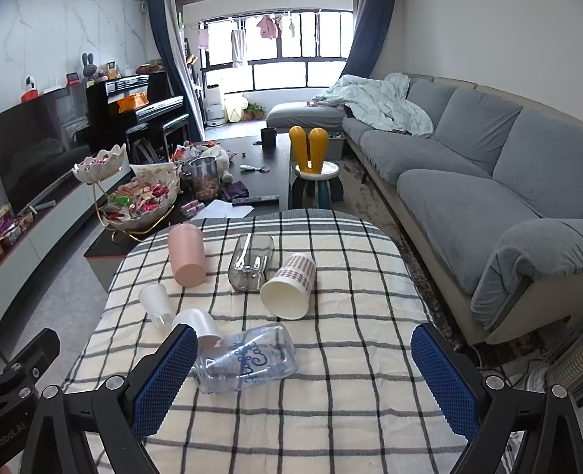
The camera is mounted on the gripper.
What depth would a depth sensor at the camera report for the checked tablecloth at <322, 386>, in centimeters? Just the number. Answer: 29.6
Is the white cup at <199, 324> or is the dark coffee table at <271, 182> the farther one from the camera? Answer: dark coffee table
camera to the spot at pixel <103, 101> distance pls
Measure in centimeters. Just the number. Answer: 173.1
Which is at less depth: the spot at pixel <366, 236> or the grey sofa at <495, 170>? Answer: spot at pixel <366, 236>
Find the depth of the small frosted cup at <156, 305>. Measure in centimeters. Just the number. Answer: 36.5
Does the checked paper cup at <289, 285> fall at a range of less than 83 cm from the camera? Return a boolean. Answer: true
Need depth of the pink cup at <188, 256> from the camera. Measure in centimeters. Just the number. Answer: 43.2
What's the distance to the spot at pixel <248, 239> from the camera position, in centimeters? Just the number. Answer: 48.0
